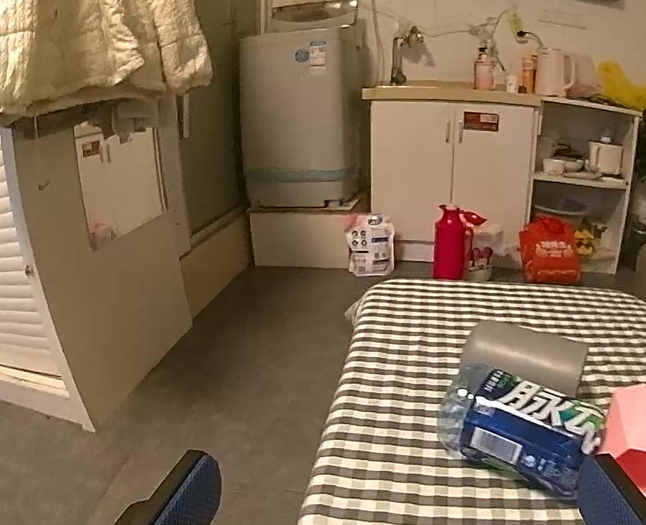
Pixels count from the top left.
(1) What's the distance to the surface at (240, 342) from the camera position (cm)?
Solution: 150 cm
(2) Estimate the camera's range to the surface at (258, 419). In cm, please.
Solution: 113 cm
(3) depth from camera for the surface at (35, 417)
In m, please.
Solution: 1.15 m
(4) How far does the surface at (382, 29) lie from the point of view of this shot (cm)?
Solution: 210 cm
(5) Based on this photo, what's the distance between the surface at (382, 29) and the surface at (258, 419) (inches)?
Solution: 76 in
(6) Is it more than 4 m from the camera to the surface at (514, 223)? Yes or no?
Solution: no
